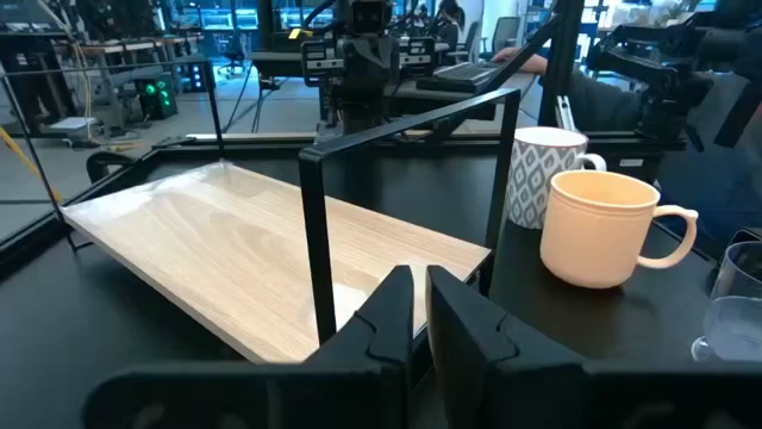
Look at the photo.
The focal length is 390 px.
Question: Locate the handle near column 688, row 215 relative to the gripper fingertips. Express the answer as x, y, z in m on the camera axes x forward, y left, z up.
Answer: (0.210, -0.245, 0.022)

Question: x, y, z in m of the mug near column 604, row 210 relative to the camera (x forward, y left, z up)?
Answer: (0.309, -0.178, 0.007)

